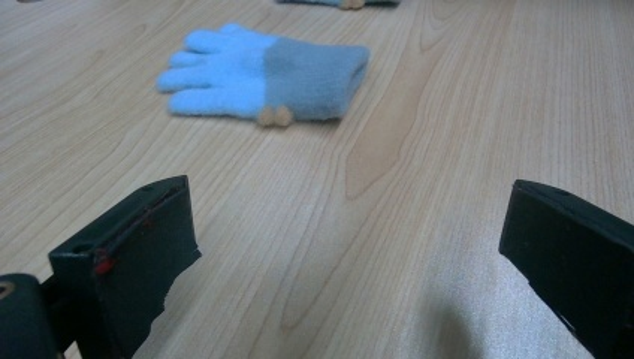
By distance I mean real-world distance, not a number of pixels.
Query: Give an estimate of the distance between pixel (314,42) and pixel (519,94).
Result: roughly 13.3 cm
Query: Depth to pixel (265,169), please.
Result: roughly 15.4 cm
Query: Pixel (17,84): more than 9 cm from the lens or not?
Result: yes
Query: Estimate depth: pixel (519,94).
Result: roughly 17.7 cm
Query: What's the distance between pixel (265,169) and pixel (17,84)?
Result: roughly 20.0 cm
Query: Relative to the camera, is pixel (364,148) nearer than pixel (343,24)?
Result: yes
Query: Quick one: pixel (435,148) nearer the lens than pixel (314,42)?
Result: yes
